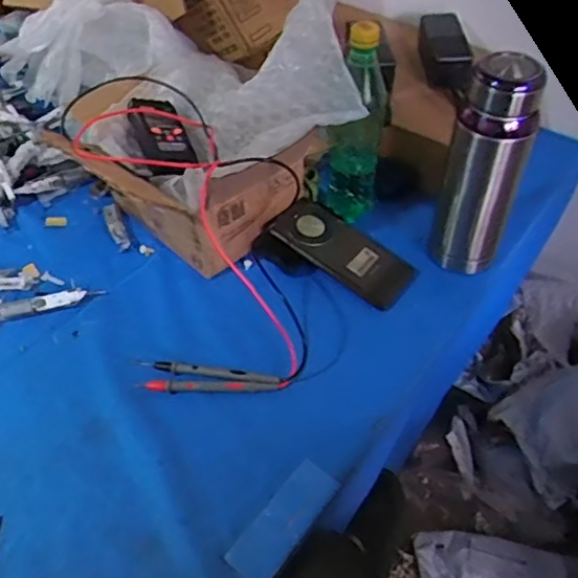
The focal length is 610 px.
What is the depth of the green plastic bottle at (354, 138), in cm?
71.5
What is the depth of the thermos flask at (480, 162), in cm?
64.5
